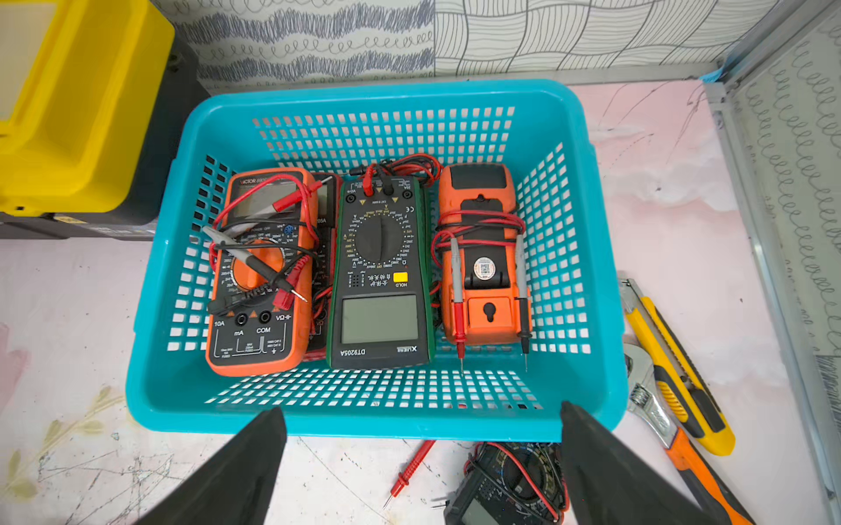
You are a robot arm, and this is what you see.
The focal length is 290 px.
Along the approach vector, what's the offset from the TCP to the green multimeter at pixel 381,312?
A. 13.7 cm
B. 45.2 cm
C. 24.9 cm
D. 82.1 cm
A
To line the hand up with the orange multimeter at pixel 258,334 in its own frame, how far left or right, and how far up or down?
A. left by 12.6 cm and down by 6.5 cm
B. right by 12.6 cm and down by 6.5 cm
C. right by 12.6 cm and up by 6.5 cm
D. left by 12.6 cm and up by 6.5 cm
A
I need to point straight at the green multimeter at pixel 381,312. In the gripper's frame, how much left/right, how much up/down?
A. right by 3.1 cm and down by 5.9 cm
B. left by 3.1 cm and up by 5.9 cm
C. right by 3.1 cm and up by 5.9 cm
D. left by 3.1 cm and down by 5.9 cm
D
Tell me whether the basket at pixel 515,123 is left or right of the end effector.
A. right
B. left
A
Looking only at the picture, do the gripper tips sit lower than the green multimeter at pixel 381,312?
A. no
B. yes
B
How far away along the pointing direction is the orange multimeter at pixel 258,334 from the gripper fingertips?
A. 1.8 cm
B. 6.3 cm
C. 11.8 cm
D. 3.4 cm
C
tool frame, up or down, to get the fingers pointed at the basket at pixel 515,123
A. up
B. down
A
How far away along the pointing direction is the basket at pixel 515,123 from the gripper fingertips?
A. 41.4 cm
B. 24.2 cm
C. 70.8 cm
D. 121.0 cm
B
